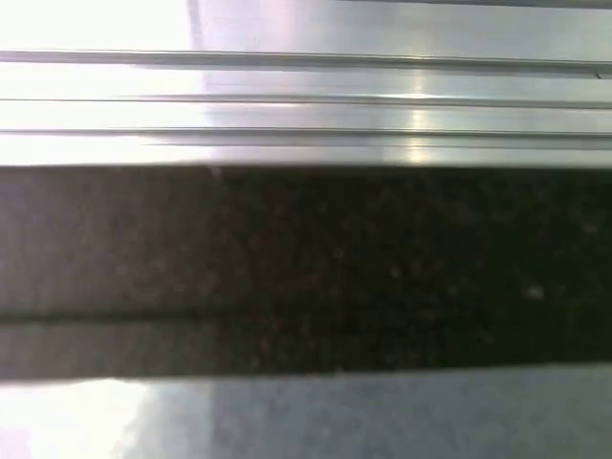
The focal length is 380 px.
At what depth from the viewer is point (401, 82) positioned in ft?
0.659

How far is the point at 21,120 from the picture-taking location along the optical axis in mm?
187

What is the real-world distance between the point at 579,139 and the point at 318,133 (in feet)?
0.478

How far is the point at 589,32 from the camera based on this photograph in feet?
0.682

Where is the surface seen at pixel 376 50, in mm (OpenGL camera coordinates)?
(37, 97, -199)

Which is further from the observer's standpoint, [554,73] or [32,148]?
[554,73]

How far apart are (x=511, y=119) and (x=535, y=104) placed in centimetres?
1.7

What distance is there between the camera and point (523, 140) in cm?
20.5

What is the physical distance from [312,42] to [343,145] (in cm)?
5.6

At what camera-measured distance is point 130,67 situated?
0.624ft

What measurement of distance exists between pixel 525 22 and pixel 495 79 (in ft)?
0.118

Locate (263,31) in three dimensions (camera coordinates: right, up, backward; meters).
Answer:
(-0.022, 0.105, -0.195)

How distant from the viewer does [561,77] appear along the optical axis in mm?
207

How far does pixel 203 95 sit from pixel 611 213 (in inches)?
8.79

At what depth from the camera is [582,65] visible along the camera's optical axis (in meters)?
0.208

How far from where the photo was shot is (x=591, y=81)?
20.9cm

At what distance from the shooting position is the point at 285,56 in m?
0.196

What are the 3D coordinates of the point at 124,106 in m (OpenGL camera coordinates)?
(-0.092, 0.065, -0.191)

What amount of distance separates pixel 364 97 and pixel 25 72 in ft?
0.566
